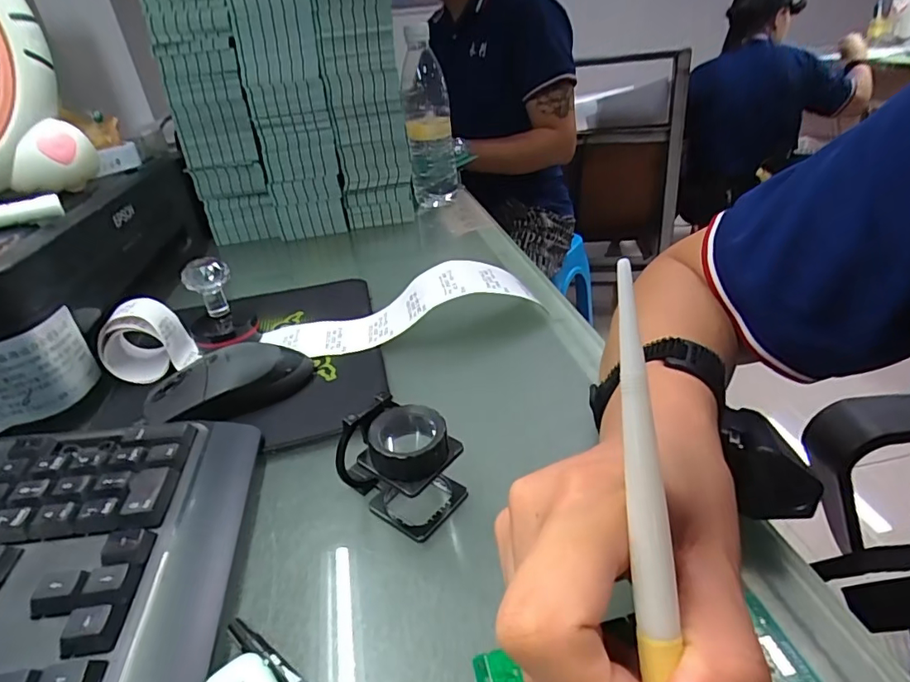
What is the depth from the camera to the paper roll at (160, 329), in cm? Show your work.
Opposite edges: (104, 367), (179, 318)
Real span parallel to the image plane ≈ 7.2 cm
Span in pixels = √((179 − 104)² + (367 − 318)²) = 90 px
Focal length ≈ 510 px
Depth = focal length × real span / span in pixels = 510 × 7.2 / 90 = 40.8 cm
